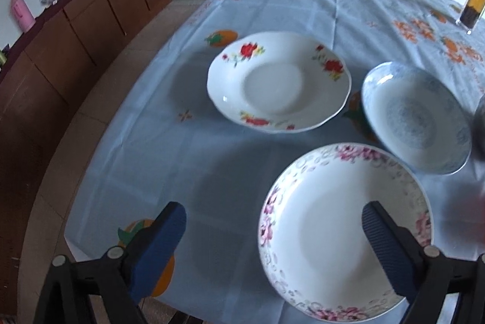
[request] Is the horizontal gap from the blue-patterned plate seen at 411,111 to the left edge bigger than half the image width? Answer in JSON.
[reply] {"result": "yes"}
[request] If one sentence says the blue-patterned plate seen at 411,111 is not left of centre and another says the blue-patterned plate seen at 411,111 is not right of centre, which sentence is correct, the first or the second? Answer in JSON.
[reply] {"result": "the first"}
